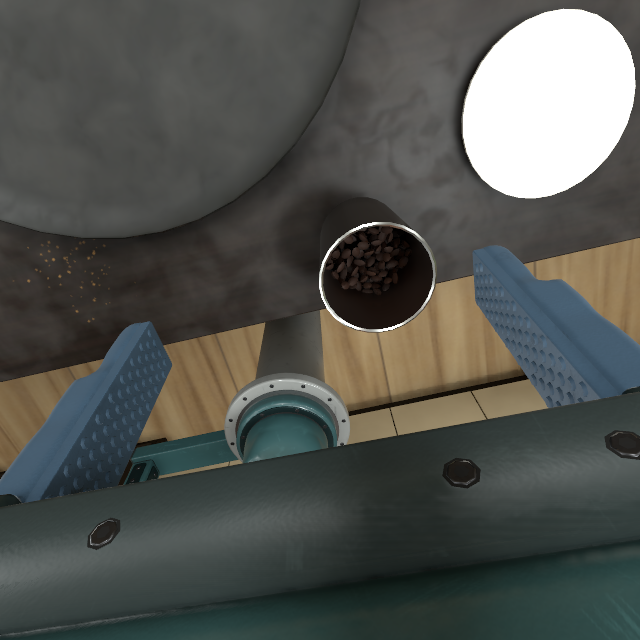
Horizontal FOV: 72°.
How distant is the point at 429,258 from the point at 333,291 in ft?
0.246

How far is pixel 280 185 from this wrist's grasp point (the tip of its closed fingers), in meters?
0.225

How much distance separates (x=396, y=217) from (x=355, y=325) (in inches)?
3.05

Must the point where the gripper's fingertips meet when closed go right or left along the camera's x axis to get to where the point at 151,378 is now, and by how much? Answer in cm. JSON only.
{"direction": "left", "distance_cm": 5.3}

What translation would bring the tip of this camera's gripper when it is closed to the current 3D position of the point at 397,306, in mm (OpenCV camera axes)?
(58, -7, 161)

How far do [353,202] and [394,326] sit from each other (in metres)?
0.107

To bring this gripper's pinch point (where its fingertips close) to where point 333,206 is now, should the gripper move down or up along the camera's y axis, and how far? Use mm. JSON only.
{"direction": "up", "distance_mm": 90}

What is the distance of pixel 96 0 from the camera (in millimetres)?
289

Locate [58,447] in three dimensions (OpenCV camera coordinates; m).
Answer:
(-0.061, 0.030, 0.103)

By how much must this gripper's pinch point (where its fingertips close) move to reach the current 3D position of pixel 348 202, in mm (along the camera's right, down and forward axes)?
(25, -89, 192)

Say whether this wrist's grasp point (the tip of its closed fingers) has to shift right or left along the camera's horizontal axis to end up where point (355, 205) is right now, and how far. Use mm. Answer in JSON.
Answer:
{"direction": "right", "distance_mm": 29}

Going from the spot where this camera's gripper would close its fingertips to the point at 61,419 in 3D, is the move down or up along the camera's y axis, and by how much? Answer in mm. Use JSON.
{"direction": "down", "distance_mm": 29}

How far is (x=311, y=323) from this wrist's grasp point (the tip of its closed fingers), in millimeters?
674

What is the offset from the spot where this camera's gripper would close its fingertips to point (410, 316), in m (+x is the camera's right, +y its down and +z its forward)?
(0.063, 0.001, 0.141)

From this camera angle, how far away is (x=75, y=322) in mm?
397

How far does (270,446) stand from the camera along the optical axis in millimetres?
531

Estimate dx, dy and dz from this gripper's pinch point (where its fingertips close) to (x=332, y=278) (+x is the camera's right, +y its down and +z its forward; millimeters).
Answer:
(12, -29, 189)

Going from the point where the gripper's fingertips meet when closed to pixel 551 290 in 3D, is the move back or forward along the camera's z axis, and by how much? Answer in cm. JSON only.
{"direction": "back", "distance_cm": 4.2}

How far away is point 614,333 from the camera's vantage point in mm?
92

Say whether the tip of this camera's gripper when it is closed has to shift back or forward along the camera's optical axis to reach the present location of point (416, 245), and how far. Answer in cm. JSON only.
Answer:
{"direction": "forward", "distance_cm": 15.4}
